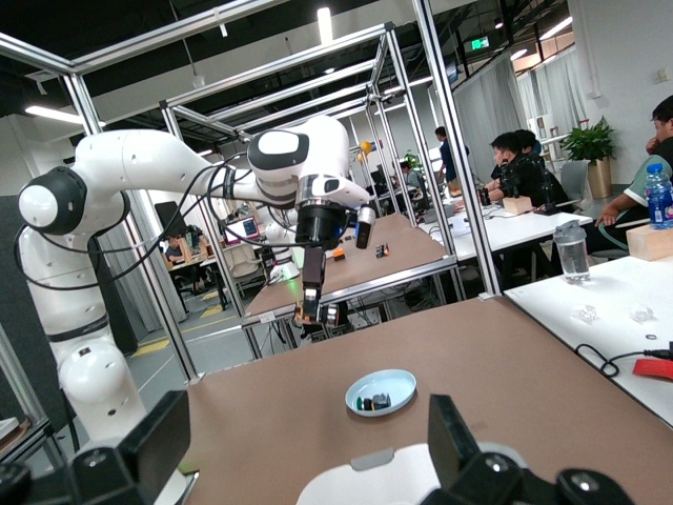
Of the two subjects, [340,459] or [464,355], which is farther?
[464,355]

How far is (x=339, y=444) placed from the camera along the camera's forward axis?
35.39 inches

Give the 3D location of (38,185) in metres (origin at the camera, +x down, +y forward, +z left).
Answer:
(-0.111, 0.653, 0.487)

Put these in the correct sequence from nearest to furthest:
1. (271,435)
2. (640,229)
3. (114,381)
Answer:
(114,381), (271,435), (640,229)

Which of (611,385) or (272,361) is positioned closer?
(611,385)

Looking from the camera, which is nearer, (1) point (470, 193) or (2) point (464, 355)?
(2) point (464, 355)

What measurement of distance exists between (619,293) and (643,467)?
27.62 inches

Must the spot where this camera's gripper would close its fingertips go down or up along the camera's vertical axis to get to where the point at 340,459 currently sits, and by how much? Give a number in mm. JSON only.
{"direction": "down", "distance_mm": 371}

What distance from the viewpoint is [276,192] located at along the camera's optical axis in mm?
709

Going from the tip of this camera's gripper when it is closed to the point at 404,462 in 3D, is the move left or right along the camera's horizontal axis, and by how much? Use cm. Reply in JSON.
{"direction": "right", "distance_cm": 10.2}

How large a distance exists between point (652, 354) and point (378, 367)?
660mm

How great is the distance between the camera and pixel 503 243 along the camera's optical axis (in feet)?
7.14

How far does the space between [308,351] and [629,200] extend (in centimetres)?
212.1

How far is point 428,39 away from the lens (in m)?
1.29

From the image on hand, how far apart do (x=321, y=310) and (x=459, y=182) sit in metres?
0.89

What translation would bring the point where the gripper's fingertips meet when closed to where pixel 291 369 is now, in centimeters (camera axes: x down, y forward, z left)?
(32.5, 119.2, 14.6)

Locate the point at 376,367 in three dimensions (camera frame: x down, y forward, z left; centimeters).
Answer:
(33.3, 119.5, -11.1)

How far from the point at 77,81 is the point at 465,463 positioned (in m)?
1.67

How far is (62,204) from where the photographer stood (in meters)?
0.66

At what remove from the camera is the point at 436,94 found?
1.33 metres

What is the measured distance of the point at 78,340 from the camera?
2.550 ft

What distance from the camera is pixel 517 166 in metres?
2.67

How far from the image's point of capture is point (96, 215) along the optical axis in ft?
2.38

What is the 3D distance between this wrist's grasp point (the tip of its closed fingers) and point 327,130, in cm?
58.3

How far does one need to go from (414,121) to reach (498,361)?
138.4 centimetres

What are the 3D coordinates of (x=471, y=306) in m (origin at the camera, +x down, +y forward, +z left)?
(0.184, 1.425, -0.465)

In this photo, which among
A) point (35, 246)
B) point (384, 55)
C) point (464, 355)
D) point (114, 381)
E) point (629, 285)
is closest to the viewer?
point (35, 246)
